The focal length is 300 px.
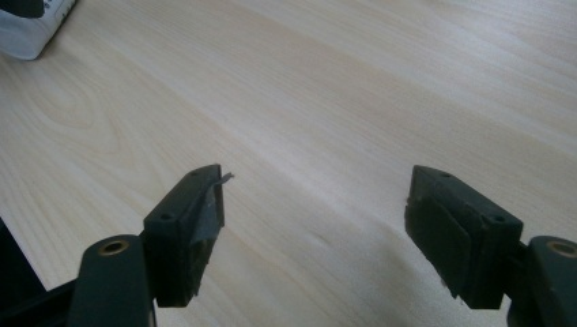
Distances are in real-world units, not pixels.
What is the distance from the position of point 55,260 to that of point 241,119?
0.114m

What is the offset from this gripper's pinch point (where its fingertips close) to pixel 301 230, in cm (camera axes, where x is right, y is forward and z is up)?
(-0.3, 2.0, -2.4)

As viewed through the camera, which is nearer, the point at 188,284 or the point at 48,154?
the point at 188,284

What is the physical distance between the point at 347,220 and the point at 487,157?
0.238ft

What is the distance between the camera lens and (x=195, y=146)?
16.1 cm

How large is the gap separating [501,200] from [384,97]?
7.3 cm

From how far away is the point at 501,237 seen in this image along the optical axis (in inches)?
2.55

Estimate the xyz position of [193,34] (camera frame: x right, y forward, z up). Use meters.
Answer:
(-0.065, 0.203, 0.088)

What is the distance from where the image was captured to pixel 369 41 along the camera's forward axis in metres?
0.180

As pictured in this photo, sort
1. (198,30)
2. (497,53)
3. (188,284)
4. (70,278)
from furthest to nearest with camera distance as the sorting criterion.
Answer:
(198,30) > (497,53) > (70,278) > (188,284)

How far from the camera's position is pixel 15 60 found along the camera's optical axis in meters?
0.215

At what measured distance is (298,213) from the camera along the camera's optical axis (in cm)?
13.7

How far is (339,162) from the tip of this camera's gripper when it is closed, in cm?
3.8

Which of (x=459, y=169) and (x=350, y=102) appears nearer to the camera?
(x=459, y=169)

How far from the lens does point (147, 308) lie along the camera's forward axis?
4.9 cm

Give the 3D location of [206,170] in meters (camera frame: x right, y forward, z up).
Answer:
(-0.025, 0.092, -0.002)

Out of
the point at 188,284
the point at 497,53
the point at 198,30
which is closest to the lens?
the point at 188,284

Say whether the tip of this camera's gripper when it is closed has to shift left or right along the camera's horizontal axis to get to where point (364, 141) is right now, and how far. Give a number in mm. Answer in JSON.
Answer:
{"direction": "right", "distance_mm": 30}

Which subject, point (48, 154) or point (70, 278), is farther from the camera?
point (48, 154)

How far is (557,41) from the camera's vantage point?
16.2 centimetres

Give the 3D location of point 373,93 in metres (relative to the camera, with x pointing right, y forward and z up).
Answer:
(0.047, 0.162, 0.038)

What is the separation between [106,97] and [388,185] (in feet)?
0.578

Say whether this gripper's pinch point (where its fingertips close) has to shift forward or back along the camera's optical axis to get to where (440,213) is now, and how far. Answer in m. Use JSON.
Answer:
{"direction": "back", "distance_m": 0.033}

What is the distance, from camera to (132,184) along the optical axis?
15.4 cm

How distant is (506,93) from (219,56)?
0.165 m

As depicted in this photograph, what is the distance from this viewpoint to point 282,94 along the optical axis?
0.170 m

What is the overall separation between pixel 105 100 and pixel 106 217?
8.1cm
